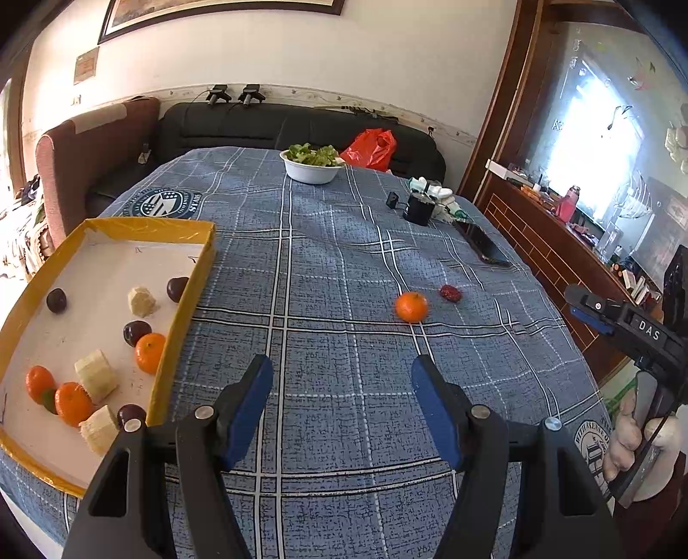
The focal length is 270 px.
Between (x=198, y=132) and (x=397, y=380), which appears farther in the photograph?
(x=198, y=132)

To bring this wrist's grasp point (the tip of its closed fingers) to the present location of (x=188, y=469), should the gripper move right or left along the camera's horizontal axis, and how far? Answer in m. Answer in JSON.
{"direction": "left", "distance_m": 0.039}

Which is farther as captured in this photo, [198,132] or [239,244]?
[198,132]

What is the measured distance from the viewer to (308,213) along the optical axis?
1.418ft

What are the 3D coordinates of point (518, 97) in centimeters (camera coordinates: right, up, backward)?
(102.0, 111.7, -96.8)

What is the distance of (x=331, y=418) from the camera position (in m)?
0.196

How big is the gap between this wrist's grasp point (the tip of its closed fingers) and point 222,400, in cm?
6.7

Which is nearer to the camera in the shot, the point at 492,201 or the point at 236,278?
the point at 236,278

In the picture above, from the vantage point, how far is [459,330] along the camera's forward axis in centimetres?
31.0

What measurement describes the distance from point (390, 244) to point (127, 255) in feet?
1.263

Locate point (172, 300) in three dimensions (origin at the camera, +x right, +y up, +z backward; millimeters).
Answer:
(-174, -12, -230)

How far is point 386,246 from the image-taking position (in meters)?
0.398

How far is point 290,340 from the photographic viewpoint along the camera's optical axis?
0.248m

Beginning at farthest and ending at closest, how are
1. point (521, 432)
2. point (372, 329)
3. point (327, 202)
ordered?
1. point (327, 202)
2. point (372, 329)
3. point (521, 432)

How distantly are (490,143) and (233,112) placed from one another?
1619mm

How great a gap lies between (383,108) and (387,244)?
1.557 meters

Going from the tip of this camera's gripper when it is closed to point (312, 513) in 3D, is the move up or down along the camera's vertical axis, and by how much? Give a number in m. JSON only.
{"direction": "down", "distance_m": 0.118}

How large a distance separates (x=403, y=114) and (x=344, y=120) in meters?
0.449

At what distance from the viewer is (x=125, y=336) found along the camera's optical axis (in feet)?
0.575

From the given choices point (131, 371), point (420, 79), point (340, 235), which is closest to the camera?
point (131, 371)

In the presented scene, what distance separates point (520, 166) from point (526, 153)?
0.331 ft

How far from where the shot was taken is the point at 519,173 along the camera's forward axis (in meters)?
1.102

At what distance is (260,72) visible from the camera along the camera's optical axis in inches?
47.25

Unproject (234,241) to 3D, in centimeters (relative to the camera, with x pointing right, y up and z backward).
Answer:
(-15.1, 6.7, -34.4)

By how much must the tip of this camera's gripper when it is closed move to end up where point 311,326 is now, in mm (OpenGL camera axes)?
(-32, -3, -137)

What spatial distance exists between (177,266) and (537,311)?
0.543 meters

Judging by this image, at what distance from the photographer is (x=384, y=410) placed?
21.1 centimetres
